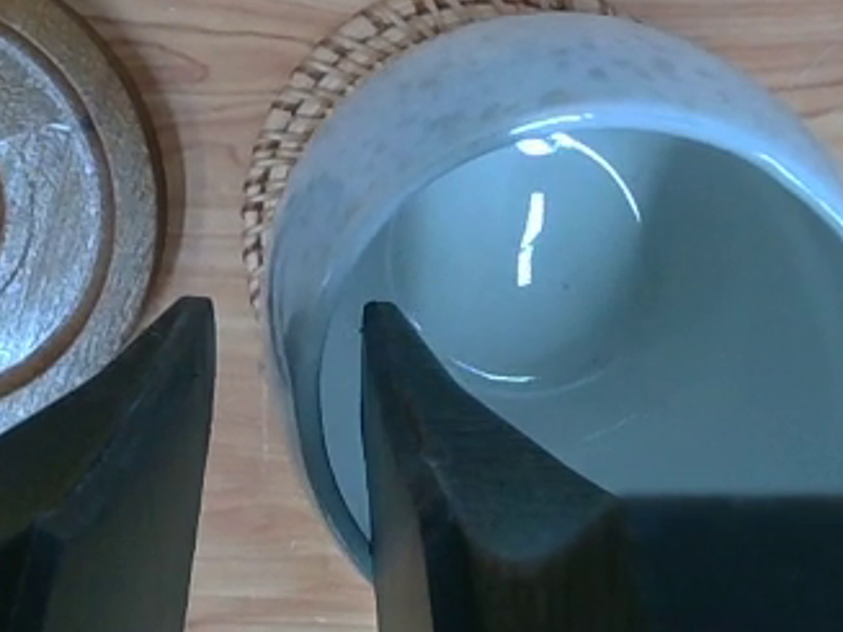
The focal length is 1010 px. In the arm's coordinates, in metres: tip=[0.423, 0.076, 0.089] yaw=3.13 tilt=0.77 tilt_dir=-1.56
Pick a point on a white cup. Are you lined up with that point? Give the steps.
White cup: at (607, 228)
Spot straight below the gripper: (284, 326)
Error right in the image ≈ 0.062 m
Error up in the image ≈ 0.008 m
Image right, in the arm's axes = (cos(yaw), sin(yaw)) = (cos(3.13), sin(3.13)) = (-1.000, 0.012)
Image up, in the arm's axes = (-sin(yaw), cos(yaw)) = (-0.012, -1.000)
Move = error right * image right + error up * image up = 0.062 * (-1.000, 0.012) + 0.008 * (-0.012, -1.000) = (-0.062, -0.007) m
New position = tip + move = (0.423, 0.076) + (-0.062, -0.007) = (0.361, 0.069) m
Distance to move = sqrt((-0.062)^2 + (-0.007)^2) = 0.062 m
Lined up (within 0.02 m)? 0.062 >= 0.02, so no
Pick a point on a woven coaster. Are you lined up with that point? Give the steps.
Woven coaster: at (429, 9)
Spot straight below the gripper: (284, 326)
Error right in the image ≈ 0.026 m
Error up in the image ≈ 0.052 m
Image right, in the arm's axes = (cos(yaw), sin(yaw)) = (cos(3.13), sin(3.13)) = (-1.000, 0.012)
Image up, in the arm's axes = (-sin(yaw), cos(yaw)) = (-0.012, -1.000)
Move = error right * image right + error up * image up = 0.026 * (-1.000, 0.012) + 0.052 * (-0.012, -1.000) = (-0.027, -0.052) m
New position = tip + move = (0.423, 0.076) + (-0.027, -0.052) = (0.396, 0.024) m
Distance to move = sqrt((-0.027)^2 + (-0.052)^2) = 0.059 m
Lined up (within 0.02 m)? 0.059 >= 0.02, so no
